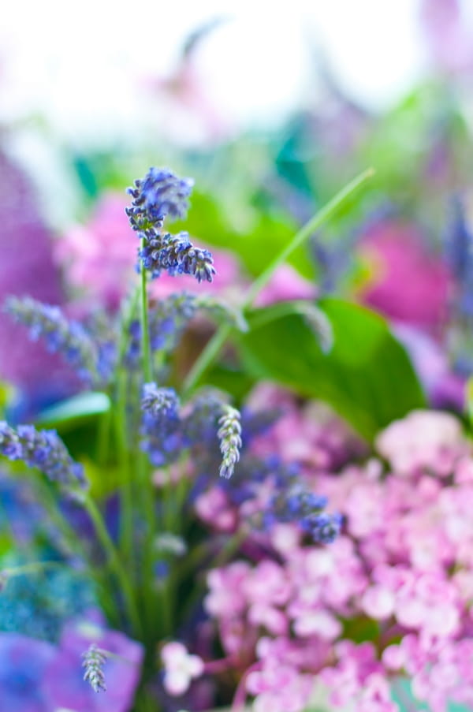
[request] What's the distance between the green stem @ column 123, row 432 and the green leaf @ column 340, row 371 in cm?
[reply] Roughly 9.4 centimeters
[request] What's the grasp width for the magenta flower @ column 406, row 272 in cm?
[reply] Roughly 6.3 centimeters
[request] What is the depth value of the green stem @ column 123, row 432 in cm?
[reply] Roughly 36.0 centimeters
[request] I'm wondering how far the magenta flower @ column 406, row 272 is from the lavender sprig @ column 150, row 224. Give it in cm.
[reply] Roughly 33.0 centimeters
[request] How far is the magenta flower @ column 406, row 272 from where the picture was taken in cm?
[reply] Roughly 60.3 centimeters
